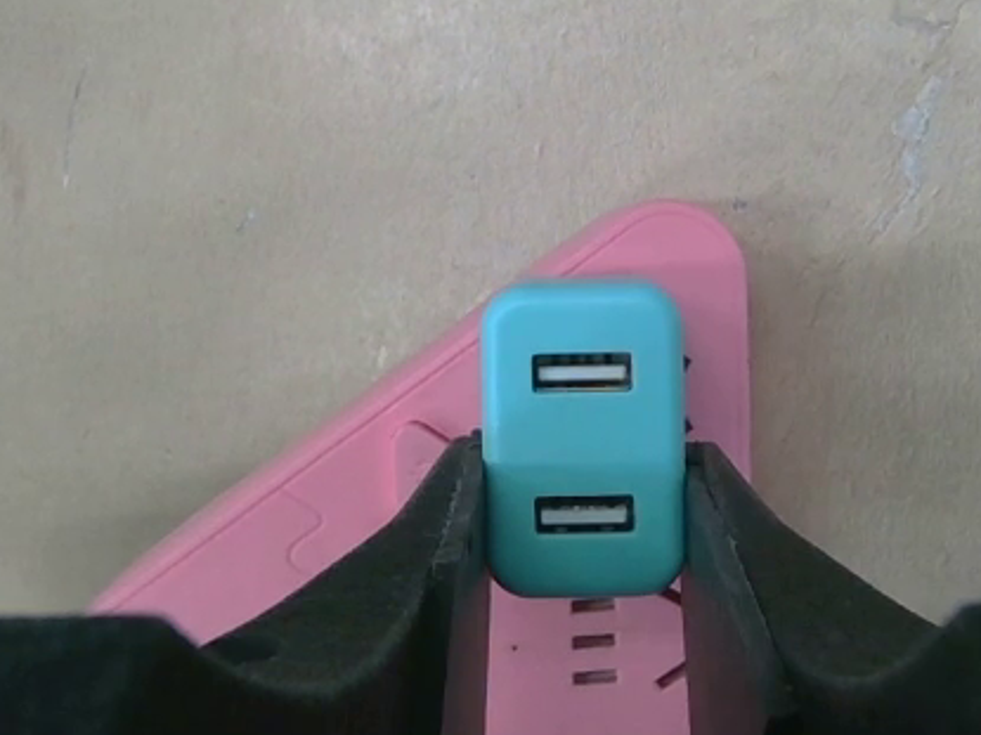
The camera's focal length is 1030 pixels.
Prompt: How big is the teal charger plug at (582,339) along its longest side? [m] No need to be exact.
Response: 0.04 m

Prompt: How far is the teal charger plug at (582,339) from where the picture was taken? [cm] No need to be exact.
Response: 13 cm

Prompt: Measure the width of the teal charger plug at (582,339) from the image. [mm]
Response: 25 mm

